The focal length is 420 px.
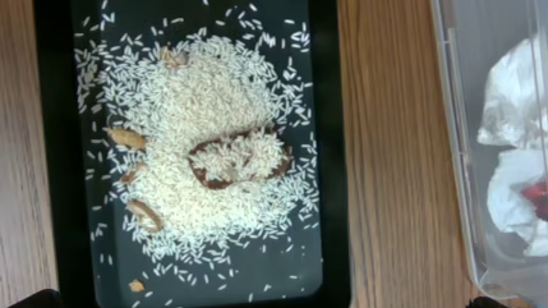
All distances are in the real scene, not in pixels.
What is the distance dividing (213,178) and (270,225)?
5.4 centimetres

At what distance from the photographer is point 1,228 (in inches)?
11.05

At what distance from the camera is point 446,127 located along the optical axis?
326mm

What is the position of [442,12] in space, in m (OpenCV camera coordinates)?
(0.129, -0.108, 0.322)

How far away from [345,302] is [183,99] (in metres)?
0.19

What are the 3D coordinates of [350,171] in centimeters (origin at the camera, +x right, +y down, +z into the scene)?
(5.8, 1.4, 31.5)

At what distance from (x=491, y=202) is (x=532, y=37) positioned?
134mm

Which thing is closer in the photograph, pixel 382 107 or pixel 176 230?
pixel 176 230

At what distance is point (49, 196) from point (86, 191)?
25mm

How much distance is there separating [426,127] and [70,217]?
27.0 centimetres

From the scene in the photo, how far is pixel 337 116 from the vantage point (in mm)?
312

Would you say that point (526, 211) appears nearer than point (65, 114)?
No

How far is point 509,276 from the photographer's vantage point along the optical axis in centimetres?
32.6

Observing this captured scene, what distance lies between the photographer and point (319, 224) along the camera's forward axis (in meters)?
0.31

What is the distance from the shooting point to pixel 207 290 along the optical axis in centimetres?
30.0

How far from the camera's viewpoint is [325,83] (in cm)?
31.0

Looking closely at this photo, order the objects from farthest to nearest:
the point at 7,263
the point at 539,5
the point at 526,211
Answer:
1. the point at 526,211
2. the point at 7,263
3. the point at 539,5

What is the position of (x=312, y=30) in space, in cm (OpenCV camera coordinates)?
(2.8, -9.1, 30.8)

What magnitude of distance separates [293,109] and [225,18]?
0.264 feet

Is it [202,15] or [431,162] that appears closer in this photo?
[202,15]

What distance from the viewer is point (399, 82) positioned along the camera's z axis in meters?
0.32

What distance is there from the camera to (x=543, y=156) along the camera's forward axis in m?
0.28

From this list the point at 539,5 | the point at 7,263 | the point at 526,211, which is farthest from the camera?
the point at 526,211
